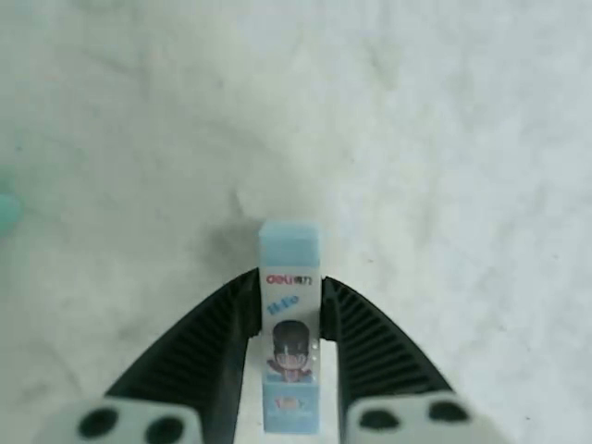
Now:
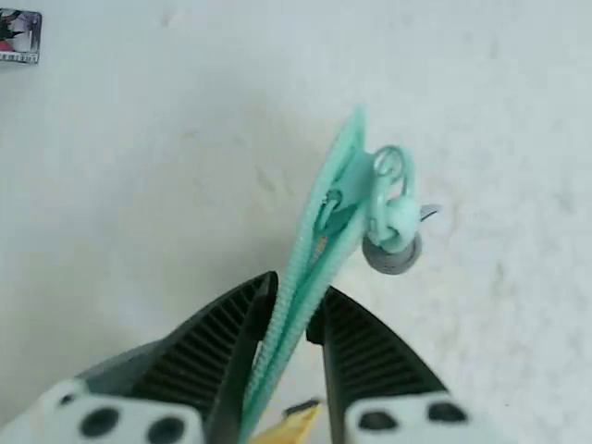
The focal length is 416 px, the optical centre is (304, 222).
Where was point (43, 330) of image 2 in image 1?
out of view
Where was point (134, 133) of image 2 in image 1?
out of view
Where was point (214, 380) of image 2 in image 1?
on the gripper
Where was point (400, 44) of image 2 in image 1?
out of view
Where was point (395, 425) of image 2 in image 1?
on the gripper
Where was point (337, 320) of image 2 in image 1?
on the gripper
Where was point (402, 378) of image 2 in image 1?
on the gripper
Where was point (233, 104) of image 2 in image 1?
out of view
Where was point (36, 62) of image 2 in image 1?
out of view
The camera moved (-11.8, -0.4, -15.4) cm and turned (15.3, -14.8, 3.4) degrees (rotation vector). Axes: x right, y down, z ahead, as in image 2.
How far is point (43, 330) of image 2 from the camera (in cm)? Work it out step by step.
Match in image 1: out of view, so can't triangulate
Estimated depth ≈ 34.5 cm
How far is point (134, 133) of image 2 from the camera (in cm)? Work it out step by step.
Match in image 1: out of view, so can't triangulate
Estimated depth ≈ 35.5 cm
